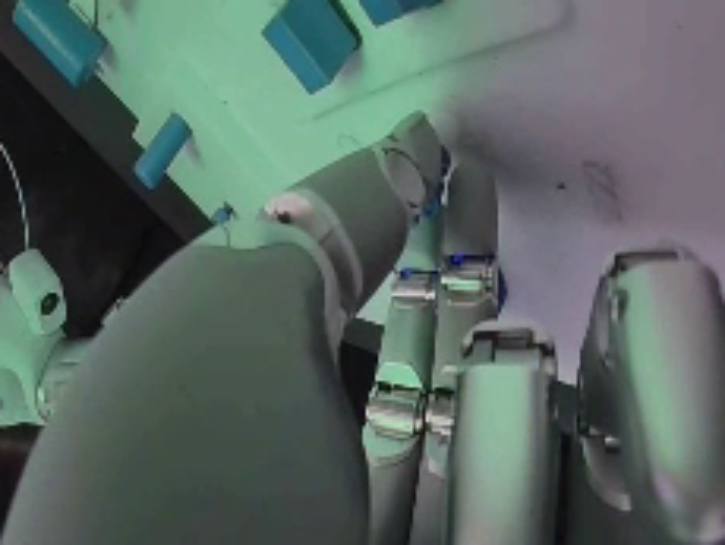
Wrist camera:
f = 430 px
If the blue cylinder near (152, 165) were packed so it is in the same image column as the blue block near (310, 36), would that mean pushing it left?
No
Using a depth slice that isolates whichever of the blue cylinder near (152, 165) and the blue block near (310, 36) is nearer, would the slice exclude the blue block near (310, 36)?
No
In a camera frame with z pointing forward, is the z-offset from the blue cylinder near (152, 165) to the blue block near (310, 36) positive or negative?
Negative
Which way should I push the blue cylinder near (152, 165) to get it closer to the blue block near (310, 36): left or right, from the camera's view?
Right
